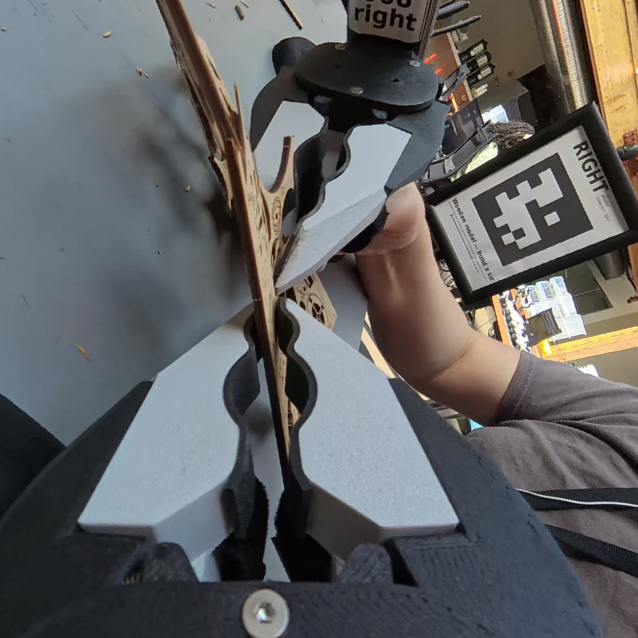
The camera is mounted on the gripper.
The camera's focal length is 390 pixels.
depth check: pixel (x=411, y=479) vs pixel (x=359, y=625), which is farther
(A) pixel (x=411, y=479) (B) pixel (x=359, y=625)
A
Give the depth of pixel (x=163, y=258) relative to the camera.
(A) 514 mm (B) 157 mm (C) 233 mm (D) 346 mm
B
Depth to pixel (x=155, y=203), please.
(A) 163 mm (B) 103 mm
A
please estimate depth for pixel (x=12, y=121)
(A) 170 mm (B) 57 mm (C) 82 mm (D) 118 mm
D
Are the camera and pixel (x=191, y=273) separated by more than 70 mm?
(A) Yes (B) No
A
Work out how far pixel (x=220, y=55) is from the camera's viewpoint.
(A) 256 mm (B) 478 mm (C) 892 mm
A
